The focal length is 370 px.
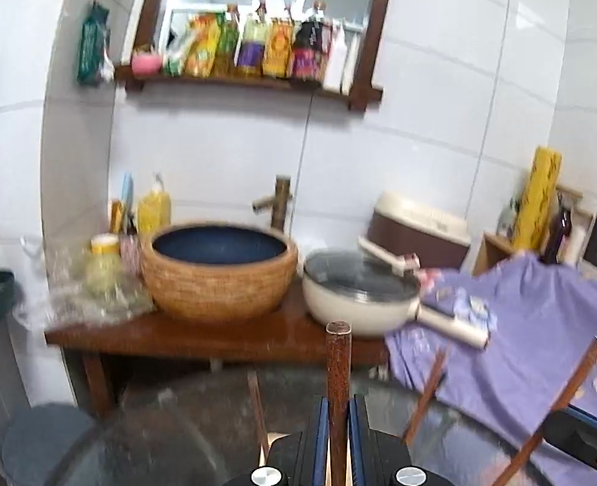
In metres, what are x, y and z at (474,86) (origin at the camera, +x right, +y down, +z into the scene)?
(0.561, -0.551, 1.073)

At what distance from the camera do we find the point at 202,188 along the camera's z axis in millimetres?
1095

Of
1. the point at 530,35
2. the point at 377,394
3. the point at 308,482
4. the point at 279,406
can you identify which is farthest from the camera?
the point at 530,35

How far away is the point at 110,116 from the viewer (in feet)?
3.20

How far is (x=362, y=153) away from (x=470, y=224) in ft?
1.55

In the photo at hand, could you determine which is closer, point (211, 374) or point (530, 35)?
point (211, 374)

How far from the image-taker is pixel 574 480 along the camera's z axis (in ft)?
1.60

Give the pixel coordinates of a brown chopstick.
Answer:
(339, 387)

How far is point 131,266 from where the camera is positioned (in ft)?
2.84

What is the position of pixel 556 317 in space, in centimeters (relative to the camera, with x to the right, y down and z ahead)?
(67.9, 17.3, 79.9)

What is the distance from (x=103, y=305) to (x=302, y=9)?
37.45 inches

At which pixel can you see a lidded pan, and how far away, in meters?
[360,290], 0.779 meters

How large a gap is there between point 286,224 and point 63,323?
2.317 ft

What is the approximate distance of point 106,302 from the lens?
75.5 cm

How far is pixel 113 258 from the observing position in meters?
0.84

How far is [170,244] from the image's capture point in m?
0.94

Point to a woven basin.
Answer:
[220, 278]

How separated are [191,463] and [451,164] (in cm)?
112.8

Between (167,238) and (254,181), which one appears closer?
(167,238)

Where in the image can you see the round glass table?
(148, 478)

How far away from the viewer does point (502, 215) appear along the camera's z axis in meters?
1.22
